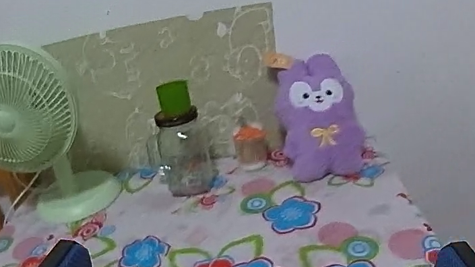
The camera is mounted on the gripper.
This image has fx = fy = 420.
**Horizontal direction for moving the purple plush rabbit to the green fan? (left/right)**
left

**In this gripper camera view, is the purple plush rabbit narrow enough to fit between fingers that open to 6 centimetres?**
no

